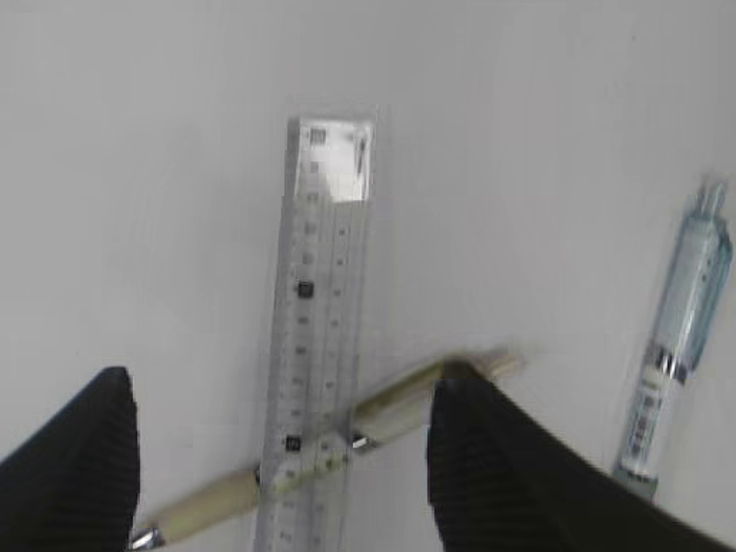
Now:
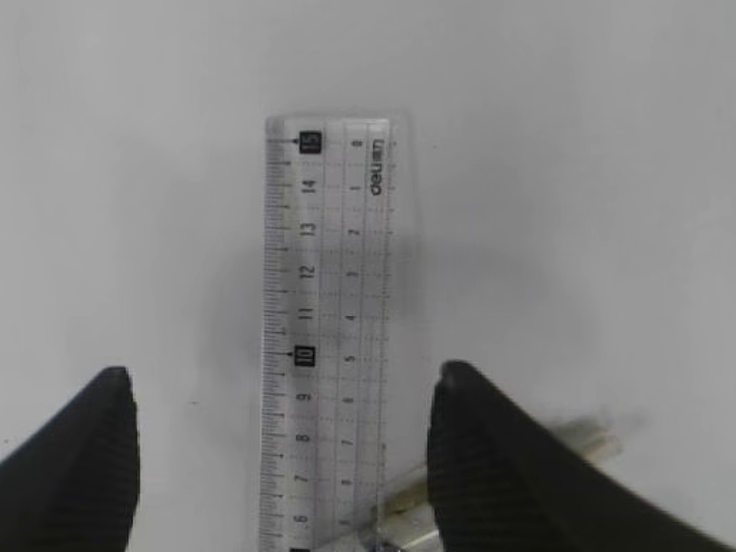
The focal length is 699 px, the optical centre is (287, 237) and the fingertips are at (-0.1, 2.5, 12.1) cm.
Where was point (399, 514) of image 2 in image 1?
[367, 414]
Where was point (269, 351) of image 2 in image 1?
[279, 286]
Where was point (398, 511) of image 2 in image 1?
[366, 412]
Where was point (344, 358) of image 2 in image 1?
[334, 292]
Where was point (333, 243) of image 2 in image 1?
[330, 209]
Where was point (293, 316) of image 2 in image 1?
[299, 260]
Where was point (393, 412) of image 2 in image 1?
[366, 333]
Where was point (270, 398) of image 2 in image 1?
[278, 321]
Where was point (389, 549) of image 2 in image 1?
[359, 439]
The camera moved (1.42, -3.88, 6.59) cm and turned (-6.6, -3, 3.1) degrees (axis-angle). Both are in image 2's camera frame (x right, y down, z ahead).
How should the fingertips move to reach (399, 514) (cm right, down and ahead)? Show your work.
Same point in image 1: (367, 414)
Lens distortion: small
Corrected for the turn = (367, 414) rotated by (6.6, 3, -3.1) degrees = (409, 326)
Disparity in y = 326 - 514 = -188 px
Pixels from centre = 326 - 237 = 89 px
Depth = (focal length · move down - pixels from centre · move ahead) / disparity = (699 · (-3.88) - 89 · 6.59) / (-188) = (-2712.12 - 586.51) / (-188) = -3298.63 / (-188) = 17.5 cm
Right of the camera = (x - centre x) · depth / focal length = (399 - 287) · 17.5 / 699 = 2.8 cm
Down from the camera = (y - centre y) · depth / focal length = (514 - 237) · 17.5 / 699 = 6.9 cm
From the fingertips = (right, down, depth) - fingertips = (2.8, 6.9, 17.5) - (-0.1, 2.5, 12.1) = (2.9, 4.4, 5.4) cm
If I closed now, would that point be between the fingertips? no
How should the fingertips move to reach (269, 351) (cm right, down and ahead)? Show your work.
Same point in image 1: (279, 286)
Lens distortion: small
Corrected for the turn = (279, 286) rotated by (6.6, 3, -3.1) degrees = (316, 205)
Disparity in y = 205 - 351 = -146 px
Pixels from centre = 205 - 237 = -32 px
Depth = (focal length · move down - pixels from centre · move ahead) / disparity = (699 · (-3.88) - (-32) · 6.59) / (-146) = (-2712.12 - (-210.88)) / (-146) = -2501.24 / (-146) = 17.1 cm
Right of the camera = (x - centre x) · depth / focal length = (269 - 287) · 17.1 / 699 = -0.4 cm
Down from the camera = (y - centre y) · depth / focal length = (351 - 237) · 17.1 / 699 = 2.8 cm
From the fingertips = (right, down, depth) - fingertips = (-0.4, 2.8, 17.1) - (-0.1, 2.5, 12.1) = (-0.3, 0.3, 5.0) cm
If I closed now, would that point be between the fingertips? no
